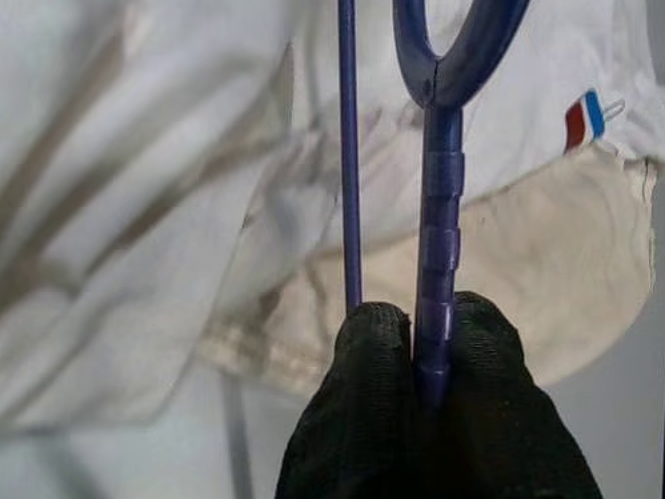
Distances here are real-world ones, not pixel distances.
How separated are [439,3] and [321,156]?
9.7 centimetres

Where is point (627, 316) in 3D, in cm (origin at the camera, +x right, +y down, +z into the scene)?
(18.9, 4.3, 33.2)

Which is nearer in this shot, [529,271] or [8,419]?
[8,419]

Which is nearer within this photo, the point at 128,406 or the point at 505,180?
the point at 128,406

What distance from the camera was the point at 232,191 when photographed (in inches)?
5.80

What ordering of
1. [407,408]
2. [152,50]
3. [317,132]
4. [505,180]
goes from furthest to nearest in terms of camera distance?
[505,180], [317,132], [152,50], [407,408]

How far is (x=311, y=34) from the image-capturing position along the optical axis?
0.16 m

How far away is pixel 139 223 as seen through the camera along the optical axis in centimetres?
13.0

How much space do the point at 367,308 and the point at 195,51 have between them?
0.08m

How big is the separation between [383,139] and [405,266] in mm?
49

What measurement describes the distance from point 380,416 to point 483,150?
0.20 m

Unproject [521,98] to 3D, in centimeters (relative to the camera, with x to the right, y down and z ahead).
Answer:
(9.6, -7.7, 26.9)

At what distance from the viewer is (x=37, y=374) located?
127mm

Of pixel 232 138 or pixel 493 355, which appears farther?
pixel 232 138

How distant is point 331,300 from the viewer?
0.18m

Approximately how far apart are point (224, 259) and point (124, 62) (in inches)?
2.12

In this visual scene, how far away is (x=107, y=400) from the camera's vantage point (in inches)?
5.41

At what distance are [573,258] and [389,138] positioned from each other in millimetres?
163

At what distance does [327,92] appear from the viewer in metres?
0.17

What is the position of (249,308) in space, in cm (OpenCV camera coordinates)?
(-2.4, 1.7, 16.1)

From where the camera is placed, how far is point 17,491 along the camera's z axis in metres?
0.12

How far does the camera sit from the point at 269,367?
0.564 feet

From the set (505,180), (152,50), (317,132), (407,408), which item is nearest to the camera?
(407,408)
